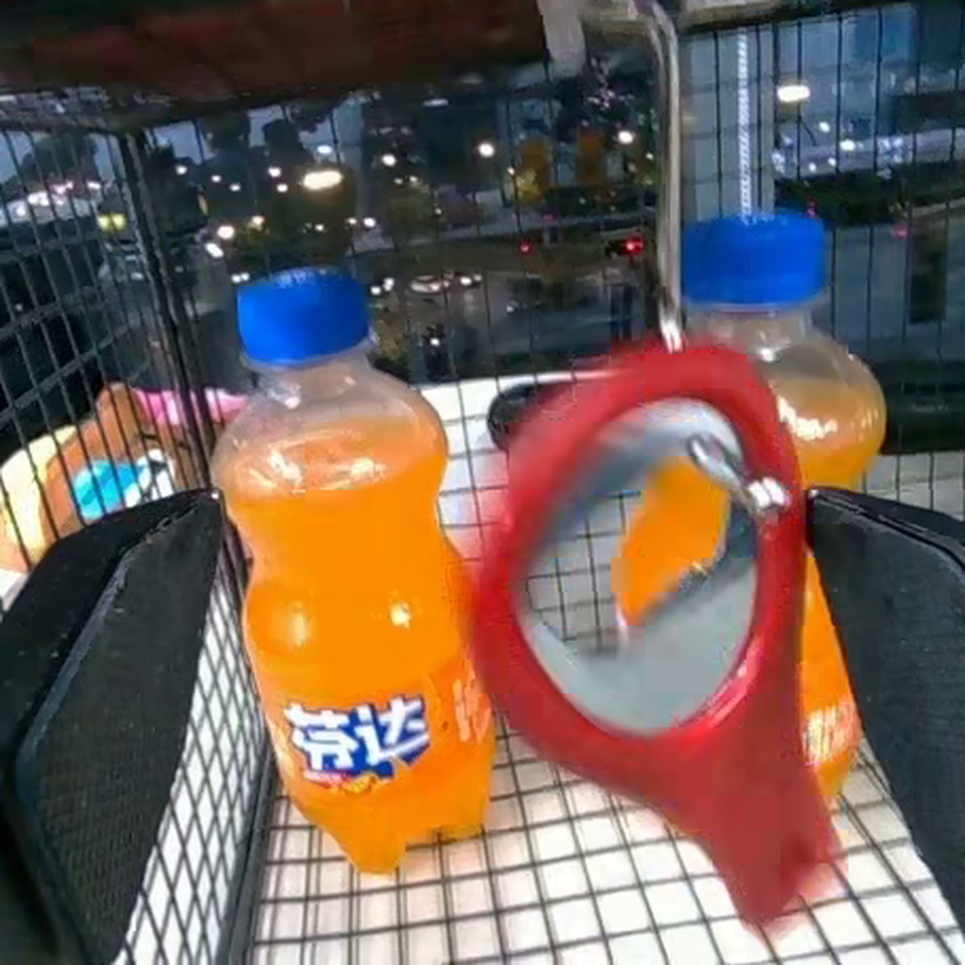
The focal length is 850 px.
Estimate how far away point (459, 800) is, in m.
0.243
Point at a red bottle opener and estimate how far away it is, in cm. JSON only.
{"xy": [679, 720], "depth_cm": 10.0}
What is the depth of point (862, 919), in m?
0.210
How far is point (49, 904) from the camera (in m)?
0.062
